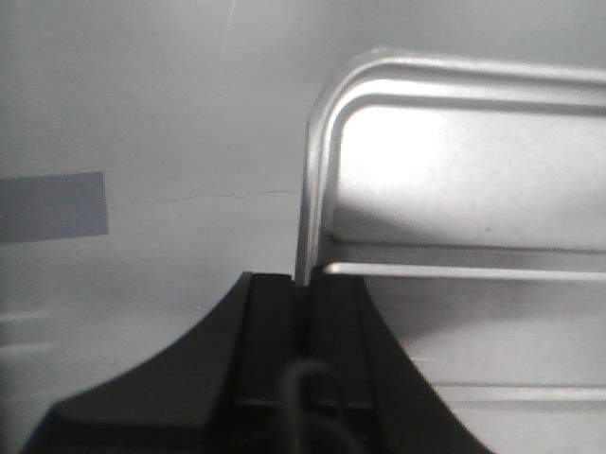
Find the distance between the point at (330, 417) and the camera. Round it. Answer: 0.07m
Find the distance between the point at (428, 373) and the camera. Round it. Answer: 0.14m
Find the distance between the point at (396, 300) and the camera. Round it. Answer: 0.14m
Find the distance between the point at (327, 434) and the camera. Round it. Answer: 0.06m
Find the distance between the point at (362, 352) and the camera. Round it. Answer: 0.08m
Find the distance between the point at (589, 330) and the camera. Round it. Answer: 0.15m
